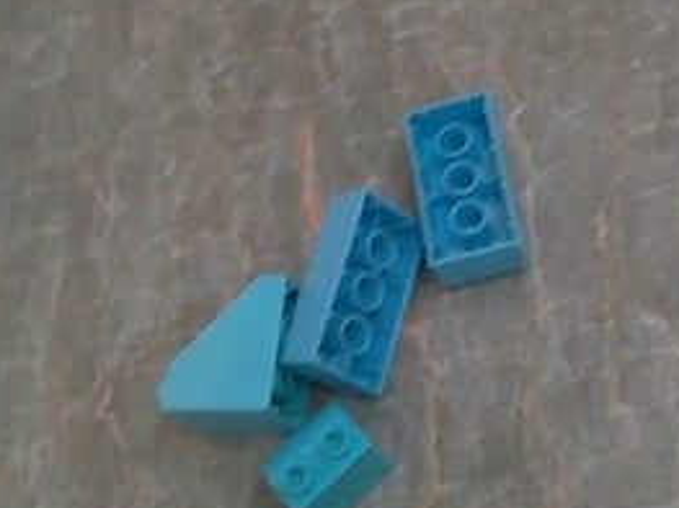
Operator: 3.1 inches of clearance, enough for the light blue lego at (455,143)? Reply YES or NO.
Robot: YES.
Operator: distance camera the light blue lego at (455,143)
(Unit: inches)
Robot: ~14.5 inches.
